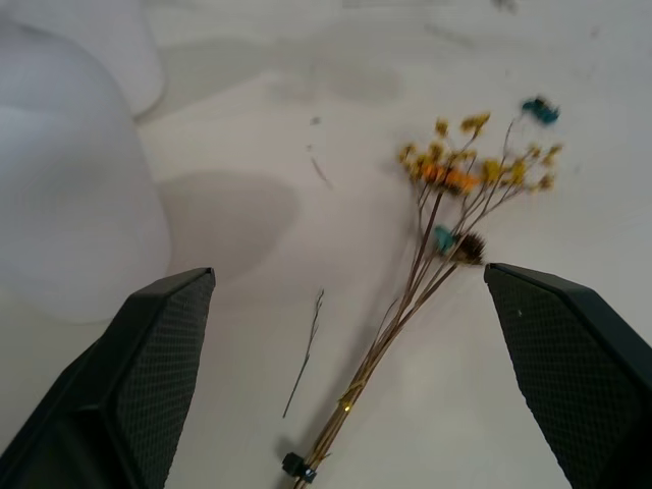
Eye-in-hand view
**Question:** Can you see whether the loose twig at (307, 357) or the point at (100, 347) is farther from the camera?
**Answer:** the loose twig at (307, 357)

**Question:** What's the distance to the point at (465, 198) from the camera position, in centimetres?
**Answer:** about 25.9 centimetres

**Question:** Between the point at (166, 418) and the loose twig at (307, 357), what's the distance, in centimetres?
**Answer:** about 12.9 centimetres

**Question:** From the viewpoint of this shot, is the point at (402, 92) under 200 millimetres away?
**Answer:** no

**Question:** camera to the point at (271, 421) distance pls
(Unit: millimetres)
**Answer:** about 178 millimetres

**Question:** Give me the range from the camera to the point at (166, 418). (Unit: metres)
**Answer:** about 0.071 metres

